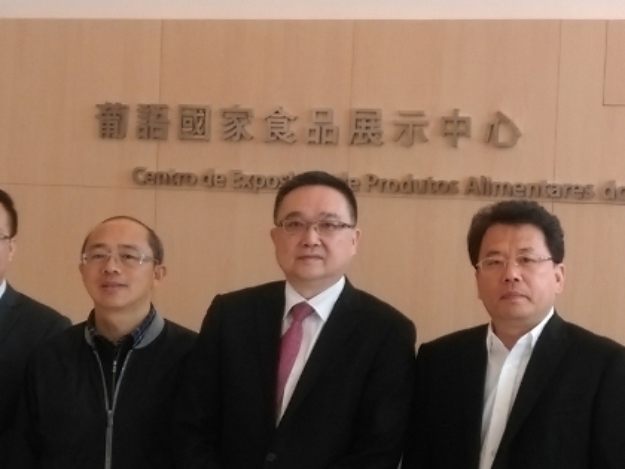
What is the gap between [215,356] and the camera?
3.05 meters

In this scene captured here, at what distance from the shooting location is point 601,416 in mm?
2711

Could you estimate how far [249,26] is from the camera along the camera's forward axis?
5715 mm

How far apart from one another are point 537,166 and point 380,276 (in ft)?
2.68

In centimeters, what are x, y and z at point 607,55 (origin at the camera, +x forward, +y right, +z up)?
(515, 119, 72)

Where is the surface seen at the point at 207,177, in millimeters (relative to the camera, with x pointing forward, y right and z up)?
(5767, -448, 245)

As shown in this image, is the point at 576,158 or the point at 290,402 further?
the point at 576,158

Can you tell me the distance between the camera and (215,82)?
5.77 metres

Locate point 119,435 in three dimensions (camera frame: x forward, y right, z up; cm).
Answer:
(308, -44, -47)

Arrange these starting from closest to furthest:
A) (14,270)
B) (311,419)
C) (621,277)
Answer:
(311,419) < (621,277) < (14,270)

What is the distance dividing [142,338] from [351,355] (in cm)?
53

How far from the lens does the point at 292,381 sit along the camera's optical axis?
9.86 ft

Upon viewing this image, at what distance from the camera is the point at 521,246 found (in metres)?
2.78

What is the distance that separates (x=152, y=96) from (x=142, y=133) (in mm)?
170

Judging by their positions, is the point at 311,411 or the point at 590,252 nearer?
the point at 311,411

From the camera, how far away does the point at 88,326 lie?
3.19 meters

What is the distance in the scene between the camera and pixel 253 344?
9.91ft

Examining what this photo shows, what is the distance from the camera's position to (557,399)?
272 centimetres

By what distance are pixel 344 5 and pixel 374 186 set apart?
0.85 metres

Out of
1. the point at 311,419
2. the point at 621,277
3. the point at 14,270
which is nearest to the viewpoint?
the point at 311,419

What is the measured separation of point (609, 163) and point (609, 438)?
8.59ft

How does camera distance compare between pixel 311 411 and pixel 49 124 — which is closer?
pixel 311 411

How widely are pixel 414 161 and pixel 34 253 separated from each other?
179 centimetres
